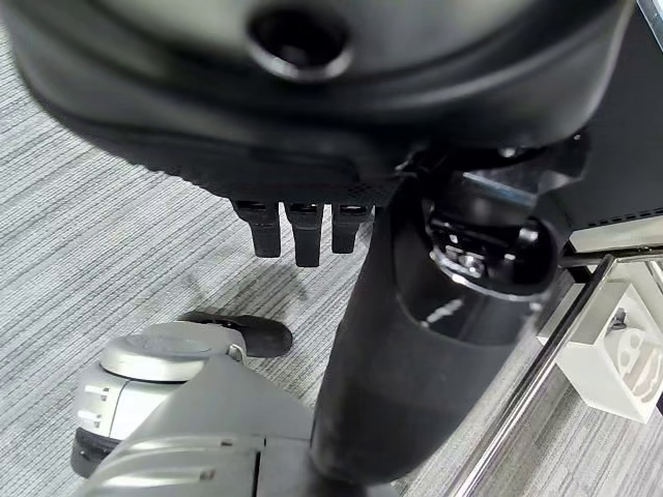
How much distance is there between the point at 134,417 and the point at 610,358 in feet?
2.974

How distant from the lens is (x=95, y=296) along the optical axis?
0.541m

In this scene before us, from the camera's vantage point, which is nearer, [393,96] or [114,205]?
[393,96]

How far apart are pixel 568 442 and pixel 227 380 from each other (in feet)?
3.304

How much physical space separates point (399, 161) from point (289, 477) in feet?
0.514

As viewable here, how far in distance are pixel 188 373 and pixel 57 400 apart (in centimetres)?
48.3

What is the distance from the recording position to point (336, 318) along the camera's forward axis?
665mm

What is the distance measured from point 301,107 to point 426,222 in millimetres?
36

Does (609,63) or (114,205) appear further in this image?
(114,205)

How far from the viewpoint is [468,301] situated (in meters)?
0.071

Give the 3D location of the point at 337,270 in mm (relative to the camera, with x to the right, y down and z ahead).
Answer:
(-20, 22, 670)

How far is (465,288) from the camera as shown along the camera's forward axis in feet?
0.229

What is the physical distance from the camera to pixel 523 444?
78.5 centimetres

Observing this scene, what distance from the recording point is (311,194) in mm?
84

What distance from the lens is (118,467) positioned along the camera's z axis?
6.46 inches

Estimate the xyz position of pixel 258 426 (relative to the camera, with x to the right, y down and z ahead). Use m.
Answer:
(-0.053, 0.099, 0.189)

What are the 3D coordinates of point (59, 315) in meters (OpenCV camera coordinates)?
(-0.480, 0.092, 0.524)

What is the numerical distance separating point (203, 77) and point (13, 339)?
705 millimetres

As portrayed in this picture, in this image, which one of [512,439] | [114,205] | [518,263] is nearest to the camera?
[518,263]

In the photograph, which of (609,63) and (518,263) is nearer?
(609,63)

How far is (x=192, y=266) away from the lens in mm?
587

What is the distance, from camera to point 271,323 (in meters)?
0.606

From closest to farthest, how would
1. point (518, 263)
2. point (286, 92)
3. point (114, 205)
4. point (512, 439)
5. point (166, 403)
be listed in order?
point (286, 92)
point (518, 263)
point (166, 403)
point (114, 205)
point (512, 439)
